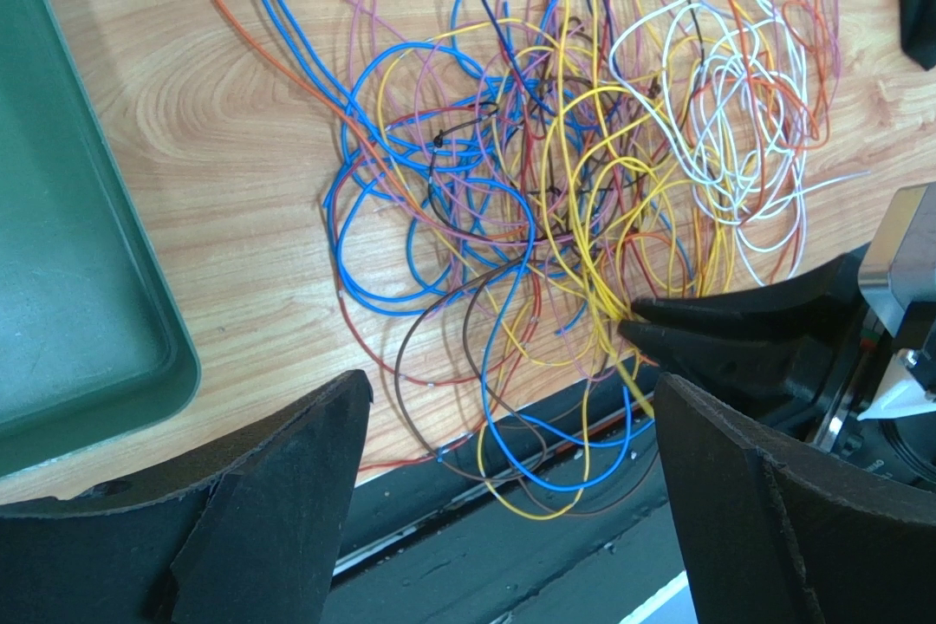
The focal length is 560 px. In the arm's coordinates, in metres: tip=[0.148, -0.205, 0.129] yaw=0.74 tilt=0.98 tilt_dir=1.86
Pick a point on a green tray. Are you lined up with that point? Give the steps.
Green tray: at (75, 369)
Where the gripper would land if lowered straight down: (363, 351)
Gap right in the picture: about -0.103 m
Gap up in the picture: about -0.002 m
Picture right, in the arm's axes = (cos(yaw), sin(yaw)) = (cos(0.74), sin(0.74)) = (0.738, 0.674)
Picture up, in the arm's axes = (-sin(yaw), cos(yaw)) = (-0.674, 0.738)
Move = gap right * picture right + gap up * picture up = -0.103 * (0.738, 0.674) + (-0.002) * (-0.674, 0.738) = (-0.075, -0.071) m
Goal = tip + move = (0.148, -0.205) + (-0.075, -0.071) = (0.073, -0.276) m
Length of the move = sqrt((-0.075)^2 + (-0.071)^2) = 0.103 m
Lined up (within 0.02 m)? 0.103 >= 0.02, so no
